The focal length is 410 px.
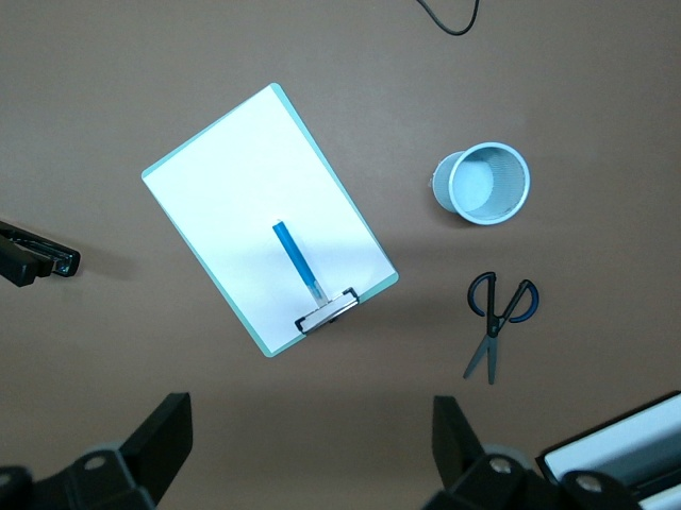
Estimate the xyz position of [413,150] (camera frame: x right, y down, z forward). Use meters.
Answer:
(0.092, -0.141, 0.542)

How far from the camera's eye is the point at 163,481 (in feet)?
0.42

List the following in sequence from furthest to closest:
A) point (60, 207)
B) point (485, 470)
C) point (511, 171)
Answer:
point (60, 207) → point (511, 171) → point (485, 470)

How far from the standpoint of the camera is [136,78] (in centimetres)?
53.1

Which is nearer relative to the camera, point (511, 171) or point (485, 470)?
point (485, 470)

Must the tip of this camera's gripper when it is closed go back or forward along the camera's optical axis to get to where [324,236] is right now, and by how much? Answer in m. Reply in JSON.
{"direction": "forward", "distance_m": 0.395}

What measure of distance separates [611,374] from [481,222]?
13.26 inches

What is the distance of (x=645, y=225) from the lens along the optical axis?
1.816ft

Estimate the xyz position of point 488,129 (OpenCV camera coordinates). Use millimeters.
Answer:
(191, -167, 536)

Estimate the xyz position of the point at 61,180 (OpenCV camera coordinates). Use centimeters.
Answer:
(-38.2, -10.5, 55.3)

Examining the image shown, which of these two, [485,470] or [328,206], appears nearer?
[485,470]

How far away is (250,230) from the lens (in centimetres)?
56.0

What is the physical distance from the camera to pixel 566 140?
0.54m

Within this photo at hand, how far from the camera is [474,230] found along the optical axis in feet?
1.83

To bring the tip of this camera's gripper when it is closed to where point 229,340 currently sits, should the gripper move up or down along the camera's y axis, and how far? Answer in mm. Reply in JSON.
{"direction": "down", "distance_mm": 60}

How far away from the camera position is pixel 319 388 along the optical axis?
0.60 meters

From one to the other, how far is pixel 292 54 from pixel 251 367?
0.43 m

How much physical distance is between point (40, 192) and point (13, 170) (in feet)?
0.15

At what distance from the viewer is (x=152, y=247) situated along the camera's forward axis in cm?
56.7

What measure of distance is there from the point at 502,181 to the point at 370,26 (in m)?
0.26

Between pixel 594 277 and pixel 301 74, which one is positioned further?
pixel 594 277

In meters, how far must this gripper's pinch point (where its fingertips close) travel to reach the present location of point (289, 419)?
0.48

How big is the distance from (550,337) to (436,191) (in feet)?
0.88

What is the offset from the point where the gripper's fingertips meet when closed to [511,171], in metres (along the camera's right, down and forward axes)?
(0.207, -0.160, 0.315)

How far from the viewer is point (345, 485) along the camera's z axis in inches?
24.46

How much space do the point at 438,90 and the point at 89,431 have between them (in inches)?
27.55

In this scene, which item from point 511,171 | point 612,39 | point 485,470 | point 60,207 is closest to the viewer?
point 485,470
